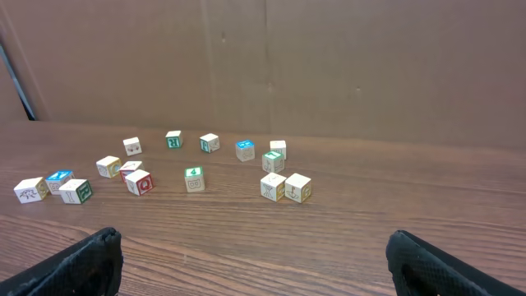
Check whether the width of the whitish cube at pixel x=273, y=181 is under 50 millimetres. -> yes
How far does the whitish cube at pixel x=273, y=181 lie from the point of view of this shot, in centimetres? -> 41
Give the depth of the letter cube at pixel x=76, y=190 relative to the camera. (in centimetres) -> 42
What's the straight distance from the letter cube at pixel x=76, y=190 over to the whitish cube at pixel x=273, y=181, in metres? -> 0.31
